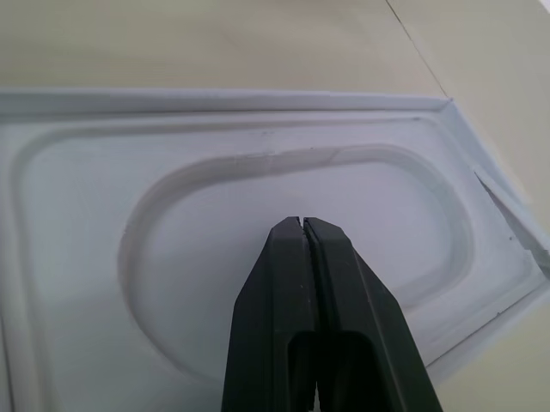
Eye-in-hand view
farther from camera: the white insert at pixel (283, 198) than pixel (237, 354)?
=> yes
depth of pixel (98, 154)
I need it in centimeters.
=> Looks like 9.1 centimeters.
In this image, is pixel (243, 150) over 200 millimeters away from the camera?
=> no
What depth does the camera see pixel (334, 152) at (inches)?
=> The camera is 5.0 inches from pixel (334, 152).
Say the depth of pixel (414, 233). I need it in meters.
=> About 0.129 meters.
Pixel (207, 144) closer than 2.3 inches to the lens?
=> no
